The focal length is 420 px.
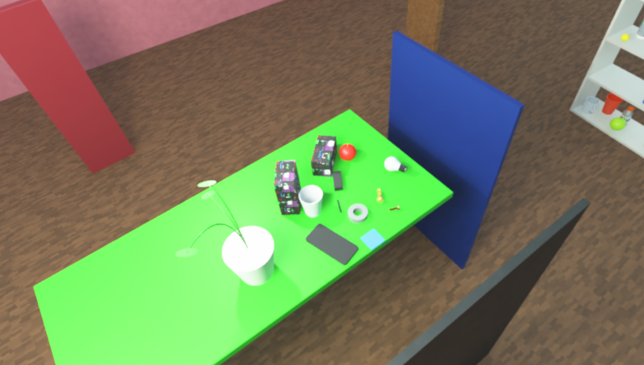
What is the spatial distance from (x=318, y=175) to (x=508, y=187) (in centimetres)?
140.3

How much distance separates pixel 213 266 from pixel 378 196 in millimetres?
575

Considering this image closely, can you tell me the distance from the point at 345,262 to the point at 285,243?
0.667 ft

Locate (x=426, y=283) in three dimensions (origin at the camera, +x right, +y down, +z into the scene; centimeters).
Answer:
(51.7, 49.6, 207.0)

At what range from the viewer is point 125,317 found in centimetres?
122.5

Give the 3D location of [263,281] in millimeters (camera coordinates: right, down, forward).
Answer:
(-173, 291, 1241)

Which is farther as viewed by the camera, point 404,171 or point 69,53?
point 69,53

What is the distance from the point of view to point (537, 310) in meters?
1.939

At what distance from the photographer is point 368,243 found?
1309mm

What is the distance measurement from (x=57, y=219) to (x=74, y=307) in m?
1.530

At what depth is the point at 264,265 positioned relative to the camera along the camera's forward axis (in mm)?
1160

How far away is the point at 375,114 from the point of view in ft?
9.452

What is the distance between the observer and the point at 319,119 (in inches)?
114.00

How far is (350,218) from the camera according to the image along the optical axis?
53.46 inches

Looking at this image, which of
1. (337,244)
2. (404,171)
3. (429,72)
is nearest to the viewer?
(337,244)

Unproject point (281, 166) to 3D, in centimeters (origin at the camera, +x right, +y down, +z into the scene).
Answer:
(-12.8, -5.2, 133.6)

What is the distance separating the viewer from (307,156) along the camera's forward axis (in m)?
1.568

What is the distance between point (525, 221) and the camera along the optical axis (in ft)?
7.363

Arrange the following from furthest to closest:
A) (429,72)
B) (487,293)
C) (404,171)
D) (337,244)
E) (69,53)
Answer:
(69,53)
(429,72)
(404,171)
(337,244)
(487,293)

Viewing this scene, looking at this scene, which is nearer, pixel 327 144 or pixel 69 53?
pixel 327 144

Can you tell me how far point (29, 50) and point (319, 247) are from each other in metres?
1.870

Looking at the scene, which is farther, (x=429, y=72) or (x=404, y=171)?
(x=429, y=72)

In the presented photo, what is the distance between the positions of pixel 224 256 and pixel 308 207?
1.006ft
